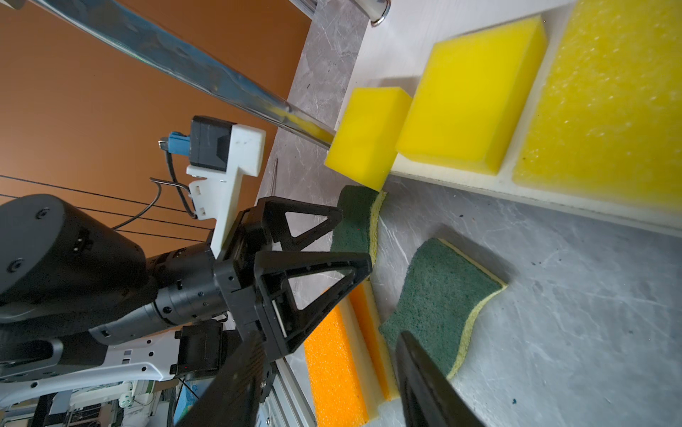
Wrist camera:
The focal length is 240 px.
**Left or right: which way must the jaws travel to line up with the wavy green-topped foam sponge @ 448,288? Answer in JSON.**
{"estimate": "right"}

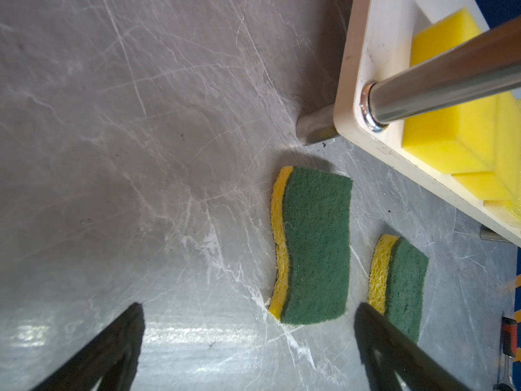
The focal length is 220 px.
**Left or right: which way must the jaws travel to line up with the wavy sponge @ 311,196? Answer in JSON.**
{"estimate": "right"}

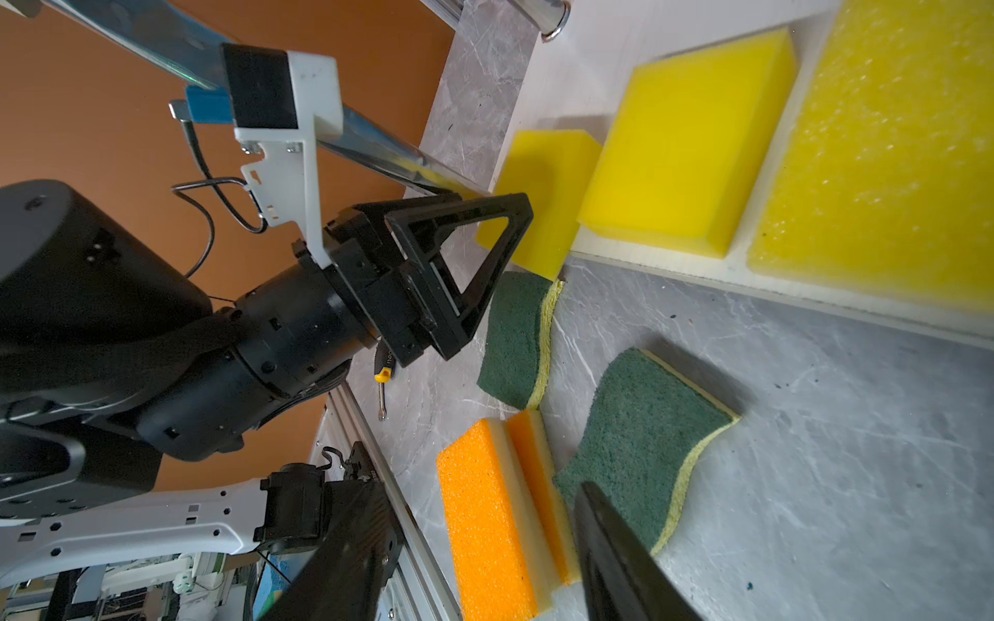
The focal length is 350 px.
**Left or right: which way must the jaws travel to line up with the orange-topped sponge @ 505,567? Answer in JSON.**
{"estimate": "right"}

